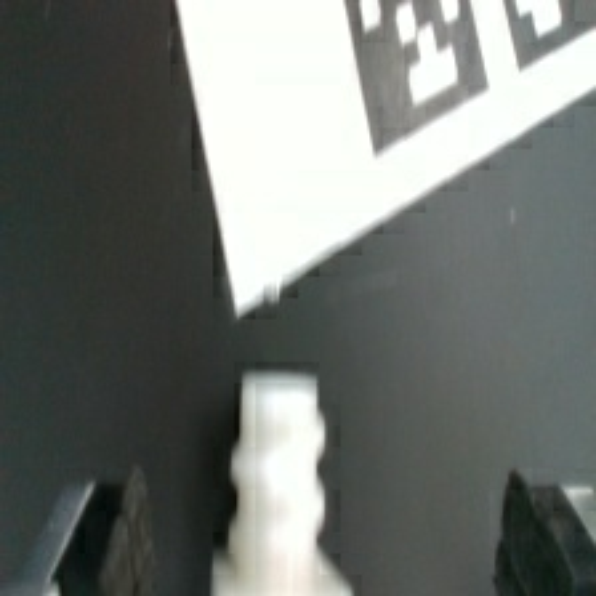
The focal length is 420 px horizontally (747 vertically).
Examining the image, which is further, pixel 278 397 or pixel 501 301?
pixel 501 301

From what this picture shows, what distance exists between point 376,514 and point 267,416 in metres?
0.047

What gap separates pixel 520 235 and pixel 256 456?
105 mm

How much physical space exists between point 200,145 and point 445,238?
81 millimetres

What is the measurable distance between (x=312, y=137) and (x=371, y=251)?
0.028 meters

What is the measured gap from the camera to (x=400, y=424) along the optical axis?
131 mm

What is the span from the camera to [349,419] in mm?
128

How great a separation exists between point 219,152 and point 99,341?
4.5 centimetres

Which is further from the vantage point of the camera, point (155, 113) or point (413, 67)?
point (413, 67)

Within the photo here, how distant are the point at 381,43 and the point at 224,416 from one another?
8.6 cm

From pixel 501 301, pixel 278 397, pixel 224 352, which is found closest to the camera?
pixel 278 397

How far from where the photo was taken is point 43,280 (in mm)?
112

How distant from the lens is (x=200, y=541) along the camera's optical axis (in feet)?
0.378

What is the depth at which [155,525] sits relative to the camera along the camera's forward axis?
0.371 ft

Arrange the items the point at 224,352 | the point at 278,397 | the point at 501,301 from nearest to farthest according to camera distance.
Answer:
the point at 278,397 → the point at 224,352 → the point at 501,301

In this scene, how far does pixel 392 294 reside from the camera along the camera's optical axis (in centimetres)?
13.4

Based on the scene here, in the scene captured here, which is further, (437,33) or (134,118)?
(437,33)

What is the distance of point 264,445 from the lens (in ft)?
0.319

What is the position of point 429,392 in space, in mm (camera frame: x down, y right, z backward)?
(18, 41, -134)

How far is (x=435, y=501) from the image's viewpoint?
0.431 ft

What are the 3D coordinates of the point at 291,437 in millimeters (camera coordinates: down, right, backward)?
(19, -3, -98)

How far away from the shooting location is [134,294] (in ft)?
0.384

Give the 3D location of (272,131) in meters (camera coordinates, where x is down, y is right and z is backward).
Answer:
(-0.028, -0.009, -0.130)
